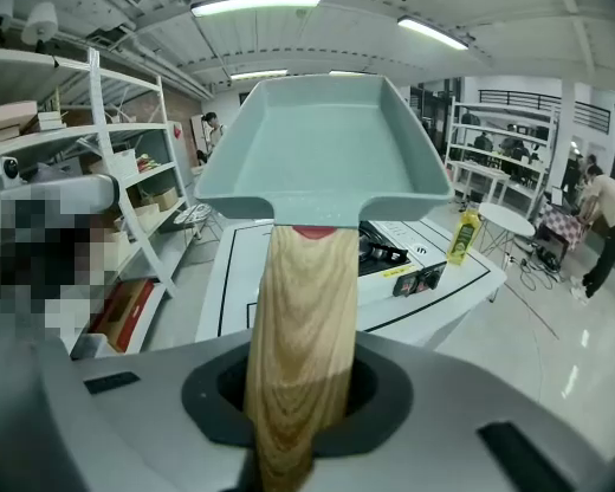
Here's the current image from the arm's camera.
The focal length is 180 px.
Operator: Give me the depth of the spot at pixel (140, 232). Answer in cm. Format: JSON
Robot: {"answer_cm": 102.3}
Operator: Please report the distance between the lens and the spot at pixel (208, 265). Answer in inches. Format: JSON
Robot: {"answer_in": 69.1}
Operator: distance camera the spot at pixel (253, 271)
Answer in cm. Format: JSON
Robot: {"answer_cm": 46.1}
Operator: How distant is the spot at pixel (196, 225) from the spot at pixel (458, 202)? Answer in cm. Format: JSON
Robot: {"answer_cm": 424.5}
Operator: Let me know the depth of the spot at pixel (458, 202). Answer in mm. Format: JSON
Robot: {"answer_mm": 2612}
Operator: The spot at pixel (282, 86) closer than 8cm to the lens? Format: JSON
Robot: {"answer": false}
